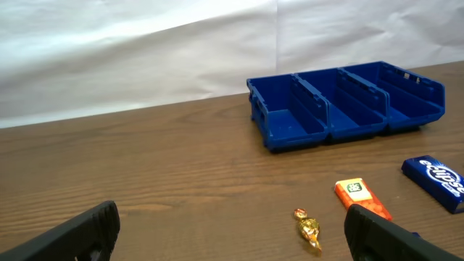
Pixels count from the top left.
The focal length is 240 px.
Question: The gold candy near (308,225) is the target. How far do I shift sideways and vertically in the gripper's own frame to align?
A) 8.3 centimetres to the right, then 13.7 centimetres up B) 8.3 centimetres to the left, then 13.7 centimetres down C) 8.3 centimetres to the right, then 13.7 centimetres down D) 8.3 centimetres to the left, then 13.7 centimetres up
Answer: C

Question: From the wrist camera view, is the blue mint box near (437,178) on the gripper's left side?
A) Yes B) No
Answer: B

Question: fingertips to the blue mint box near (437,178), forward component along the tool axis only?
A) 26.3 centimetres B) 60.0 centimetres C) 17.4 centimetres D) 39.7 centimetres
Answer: C

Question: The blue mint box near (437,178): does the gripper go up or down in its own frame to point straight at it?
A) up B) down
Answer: B

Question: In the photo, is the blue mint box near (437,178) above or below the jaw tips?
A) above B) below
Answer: A

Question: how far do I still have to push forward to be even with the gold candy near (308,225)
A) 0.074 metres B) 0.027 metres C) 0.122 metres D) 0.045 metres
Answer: C

